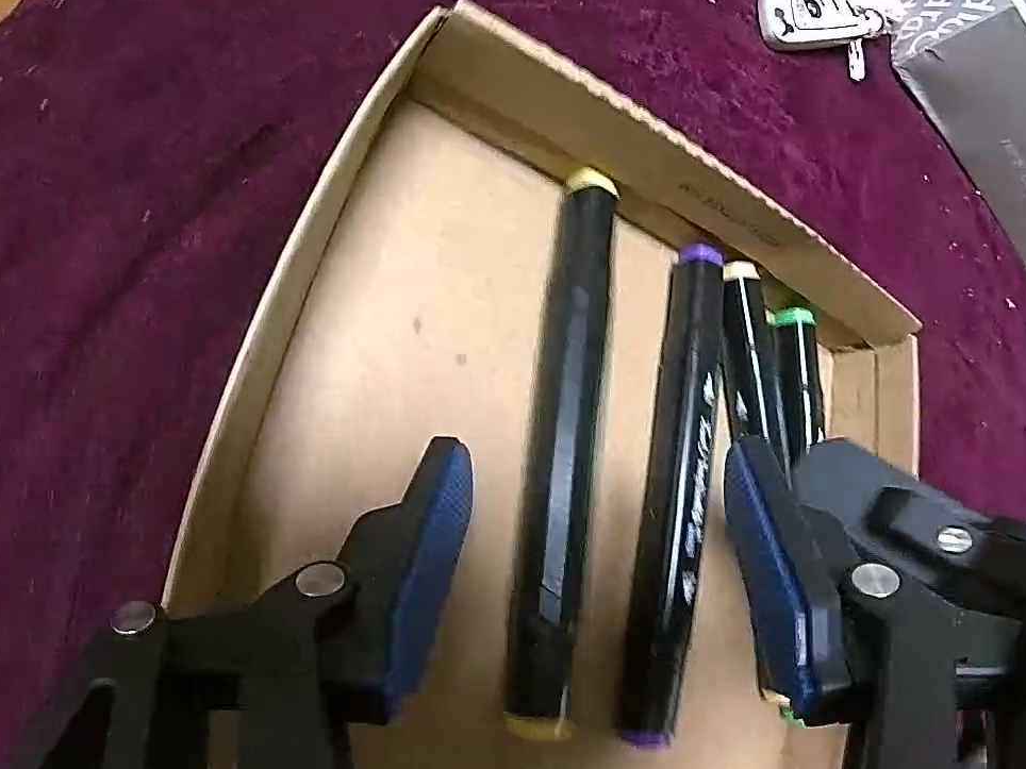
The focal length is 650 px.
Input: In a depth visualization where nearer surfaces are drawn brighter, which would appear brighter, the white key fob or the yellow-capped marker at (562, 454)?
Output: the yellow-capped marker
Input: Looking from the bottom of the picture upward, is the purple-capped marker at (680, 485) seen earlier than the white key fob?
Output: yes
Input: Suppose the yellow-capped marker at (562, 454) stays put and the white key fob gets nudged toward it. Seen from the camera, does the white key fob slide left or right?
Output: left
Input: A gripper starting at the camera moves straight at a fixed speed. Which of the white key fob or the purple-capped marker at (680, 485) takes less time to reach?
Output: the purple-capped marker
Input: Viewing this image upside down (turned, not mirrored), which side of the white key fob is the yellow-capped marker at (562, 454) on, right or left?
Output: right
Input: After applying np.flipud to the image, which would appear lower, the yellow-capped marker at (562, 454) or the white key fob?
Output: the white key fob
